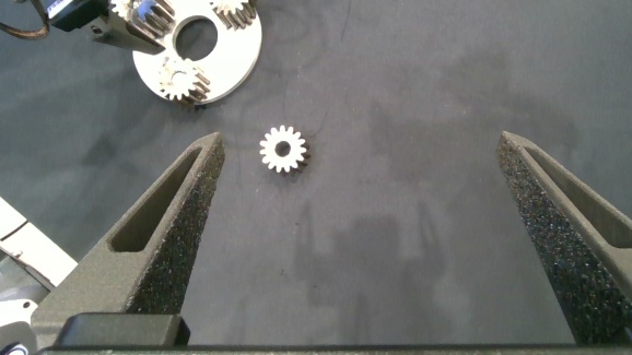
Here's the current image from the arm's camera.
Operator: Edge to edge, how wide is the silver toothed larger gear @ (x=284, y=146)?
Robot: 0.042 m.
